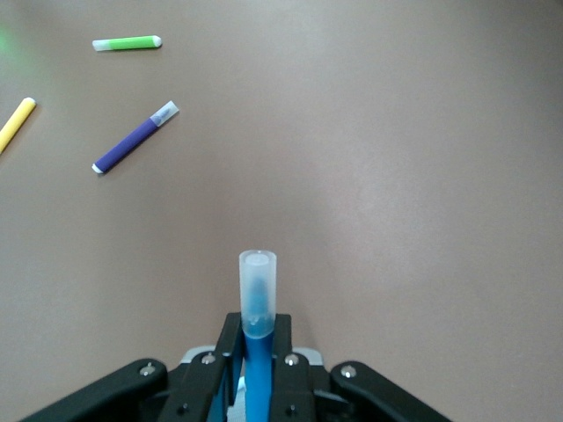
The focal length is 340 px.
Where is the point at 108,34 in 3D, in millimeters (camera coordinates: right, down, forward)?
(-295, -299, 567)

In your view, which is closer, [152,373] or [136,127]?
[152,373]

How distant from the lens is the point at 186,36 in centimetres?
50.3

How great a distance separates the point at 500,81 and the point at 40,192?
1.848 feet

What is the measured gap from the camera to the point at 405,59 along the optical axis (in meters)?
0.37

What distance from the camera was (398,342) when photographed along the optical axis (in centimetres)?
26.2

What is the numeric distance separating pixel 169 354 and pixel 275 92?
0.30 m

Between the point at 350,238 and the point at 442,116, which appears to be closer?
the point at 350,238

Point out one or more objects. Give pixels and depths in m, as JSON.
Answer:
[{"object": "bright blue felt marker", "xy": [257, 326], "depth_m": 0.141}]

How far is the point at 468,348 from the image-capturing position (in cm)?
24.8

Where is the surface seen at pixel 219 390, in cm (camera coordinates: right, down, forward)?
(-2.0, 5.5, 10.5)

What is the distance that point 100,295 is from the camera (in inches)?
14.13

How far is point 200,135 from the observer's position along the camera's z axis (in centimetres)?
41.2

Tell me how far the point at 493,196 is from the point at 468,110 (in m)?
0.09

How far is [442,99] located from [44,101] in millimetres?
584

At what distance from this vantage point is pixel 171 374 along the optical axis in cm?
11.8

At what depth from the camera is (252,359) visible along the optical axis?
14.5 centimetres

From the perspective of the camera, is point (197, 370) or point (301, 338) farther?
point (301, 338)
